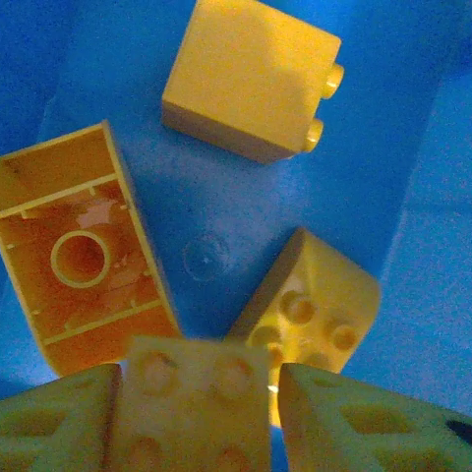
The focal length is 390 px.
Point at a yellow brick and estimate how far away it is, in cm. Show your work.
Location: (189, 407)
Edge pixels: (117, 405), (267, 405)
Apparent size = 267 − 117 = 150 px
True size ≈ 2.9 cm
Depth = focal length × true size / apparent size = 390 × 2.9 / 150 = 7.5 cm
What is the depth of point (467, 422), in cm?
6.2
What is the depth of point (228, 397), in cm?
7.2
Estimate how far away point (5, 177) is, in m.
0.106
